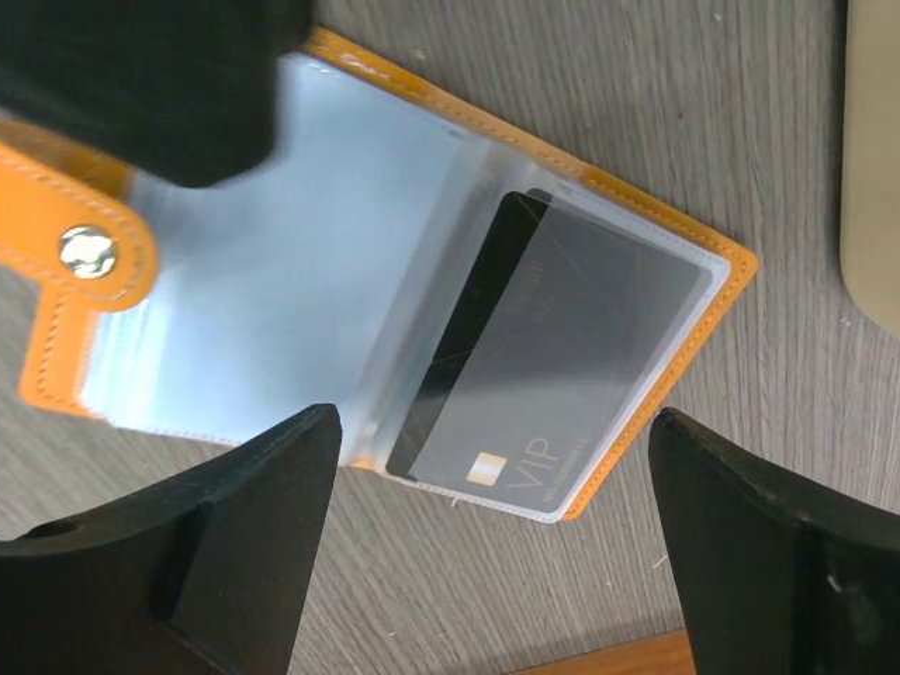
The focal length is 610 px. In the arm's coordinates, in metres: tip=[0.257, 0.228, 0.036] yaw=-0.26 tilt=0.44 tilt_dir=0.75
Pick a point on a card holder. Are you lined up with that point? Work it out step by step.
Card holder: at (423, 277)
Spot straight below the gripper: (480, 395)
Gap right in the image: about -0.012 m
Gap up in the image: about 0.032 m
Image right, in the arm's axes = (cos(yaw), sin(yaw)) = (cos(-0.26), sin(-0.26)) = (0.966, -0.257)
Image up, in the arm's axes = (-sin(yaw), cos(yaw)) = (0.257, 0.966)
Move = gap right * image right + gap up * image up = -0.012 * (0.966, -0.257) + 0.032 * (0.257, 0.966) = (-0.003, 0.034) m
Goal = tip + move = (0.257, 0.228) + (-0.003, 0.034) = (0.254, 0.262) m
Distance to move = sqrt((-0.003)^2 + 0.034^2) = 0.034 m
Lined up (within 0.02 m)? 0.034 >= 0.02, so no
